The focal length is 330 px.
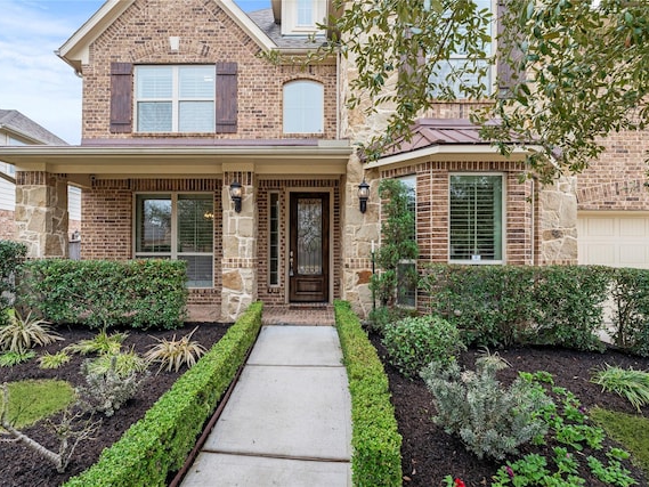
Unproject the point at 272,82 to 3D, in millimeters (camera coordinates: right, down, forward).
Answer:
(-1262, -3838, 7889)

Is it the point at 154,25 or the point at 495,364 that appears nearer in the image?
the point at 495,364

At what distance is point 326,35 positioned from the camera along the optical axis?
790 centimetres

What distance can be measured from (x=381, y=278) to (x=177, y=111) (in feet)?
20.2

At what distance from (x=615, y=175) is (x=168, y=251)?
9.66m

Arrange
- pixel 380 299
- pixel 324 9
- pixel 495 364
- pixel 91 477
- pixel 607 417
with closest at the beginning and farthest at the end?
pixel 91 477
pixel 607 417
pixel 495 364
pixel 380 299
pixel 324 9

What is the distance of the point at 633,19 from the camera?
76.7 inches

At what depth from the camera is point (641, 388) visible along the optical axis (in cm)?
356

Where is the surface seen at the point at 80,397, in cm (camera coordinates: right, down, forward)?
(-228, 143, 302)

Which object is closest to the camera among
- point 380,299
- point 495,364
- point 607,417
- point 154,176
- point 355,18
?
point 355,18

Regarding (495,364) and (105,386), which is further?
(495,364)

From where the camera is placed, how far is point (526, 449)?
2.66m

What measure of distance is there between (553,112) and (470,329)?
315cm

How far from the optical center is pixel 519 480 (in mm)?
2317

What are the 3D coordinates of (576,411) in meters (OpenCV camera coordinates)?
(2.32, 1.55, 3.14)

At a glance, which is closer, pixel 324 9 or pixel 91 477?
pixel 91 477

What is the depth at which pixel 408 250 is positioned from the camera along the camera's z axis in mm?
5393

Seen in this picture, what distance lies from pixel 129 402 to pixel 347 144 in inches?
199

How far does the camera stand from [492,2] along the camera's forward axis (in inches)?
243

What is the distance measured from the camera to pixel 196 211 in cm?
772

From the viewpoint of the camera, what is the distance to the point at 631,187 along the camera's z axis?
6.87 m

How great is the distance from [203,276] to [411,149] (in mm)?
5278

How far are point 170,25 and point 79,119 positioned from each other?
10.6ft
